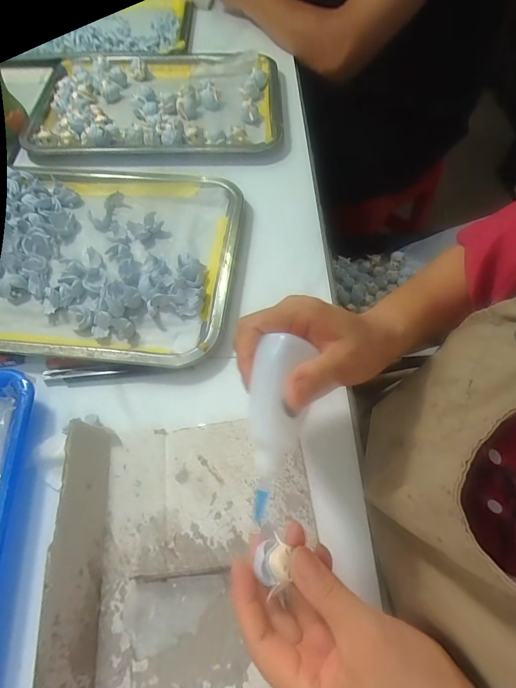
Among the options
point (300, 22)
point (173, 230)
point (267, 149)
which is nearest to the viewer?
point (173, 230)

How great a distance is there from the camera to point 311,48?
728mm

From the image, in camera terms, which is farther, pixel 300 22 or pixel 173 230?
pixel 300 22

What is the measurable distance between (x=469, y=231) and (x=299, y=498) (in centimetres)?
28.2

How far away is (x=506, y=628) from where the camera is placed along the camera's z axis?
18.5 cm

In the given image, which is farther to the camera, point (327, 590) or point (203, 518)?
point (203, 518)

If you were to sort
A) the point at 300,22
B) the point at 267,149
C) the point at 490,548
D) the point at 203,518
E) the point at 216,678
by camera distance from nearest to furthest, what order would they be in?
1. the point at 490,548
2. the point at 216,678
3. the point at 203,518
4. the point at 267,149
5. the point at 300,22

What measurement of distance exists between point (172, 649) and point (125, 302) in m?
0.28

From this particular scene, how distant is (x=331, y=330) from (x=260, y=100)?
1.641 feet

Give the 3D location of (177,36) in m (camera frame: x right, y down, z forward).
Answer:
(-0.143, -0.545, 0.691)

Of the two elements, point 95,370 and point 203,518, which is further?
point 95,370

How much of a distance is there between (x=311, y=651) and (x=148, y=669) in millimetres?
109

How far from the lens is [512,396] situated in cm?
20.7

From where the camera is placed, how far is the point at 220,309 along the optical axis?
0.38 m

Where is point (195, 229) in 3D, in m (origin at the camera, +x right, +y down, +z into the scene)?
(-0.074, -0.136, 0.461)

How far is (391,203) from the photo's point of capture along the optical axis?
107.2 centimetres

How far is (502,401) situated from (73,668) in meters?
0.29

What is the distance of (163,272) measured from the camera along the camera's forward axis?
1.324 feet

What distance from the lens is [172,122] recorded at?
0.53 metres

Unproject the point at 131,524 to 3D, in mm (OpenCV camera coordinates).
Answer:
(-95, 134, 291)

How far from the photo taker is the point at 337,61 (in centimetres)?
76.2

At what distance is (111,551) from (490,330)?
0.984 ft

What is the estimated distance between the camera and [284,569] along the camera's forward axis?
0.738 ft
